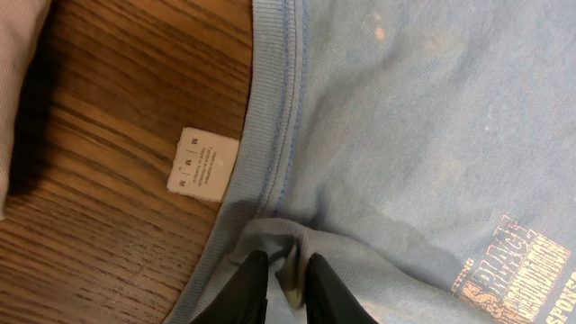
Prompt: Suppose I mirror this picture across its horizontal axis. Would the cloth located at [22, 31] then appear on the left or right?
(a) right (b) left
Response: b

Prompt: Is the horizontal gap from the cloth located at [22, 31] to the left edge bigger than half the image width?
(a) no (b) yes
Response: a

